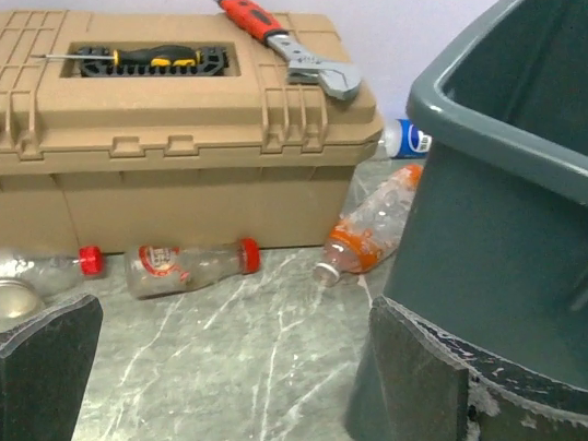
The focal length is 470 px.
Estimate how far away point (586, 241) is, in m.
0.18
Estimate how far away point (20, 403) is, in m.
0.10
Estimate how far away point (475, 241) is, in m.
0.21
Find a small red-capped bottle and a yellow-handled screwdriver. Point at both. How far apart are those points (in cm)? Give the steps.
Small red-capped bottle: at (166, 270), depth ≈ 50.0 cm
Yellow-handled screwdriver: at (166, 55), depth ≈ 46.7 cm
Difference in the image plane ≈ 21.5 cm
Depth difference = 50.0 - 46.7 = 3.3 cm
Straight-line distance = √(difference in the image plane² + depth difference²) = √(21.5² + 3.3²) = 21.8 cm
